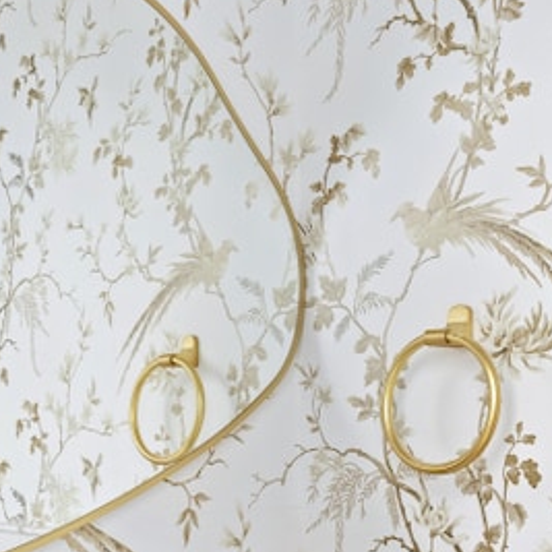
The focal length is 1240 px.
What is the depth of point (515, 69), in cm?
121.9
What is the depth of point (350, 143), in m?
1.389
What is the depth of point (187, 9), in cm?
133.4
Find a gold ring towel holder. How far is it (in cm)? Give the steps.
Position in the image: (443, 342)
Edge pixels: (426, 472), (460, 302)
Span in pixels = sqrt((460 - 426)^2 + (472 - 302)^2) = 173 px
True span: about 17.4 cm
Distance from the camera = focal length * true span / span in pixels = 1240 * 17.4 / 173 = 124.7 cm
